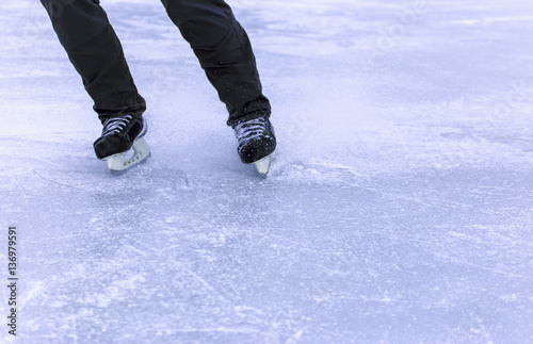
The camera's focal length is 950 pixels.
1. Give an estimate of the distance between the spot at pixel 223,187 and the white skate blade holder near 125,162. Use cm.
31.4 cm
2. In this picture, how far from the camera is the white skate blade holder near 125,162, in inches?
108.1 in
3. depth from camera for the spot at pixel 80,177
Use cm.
272.2 cm
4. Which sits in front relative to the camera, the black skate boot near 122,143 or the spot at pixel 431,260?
the spot at pixel 431,260
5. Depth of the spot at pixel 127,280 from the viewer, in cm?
218.3 cm
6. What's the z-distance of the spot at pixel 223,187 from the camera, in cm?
264.4 cm
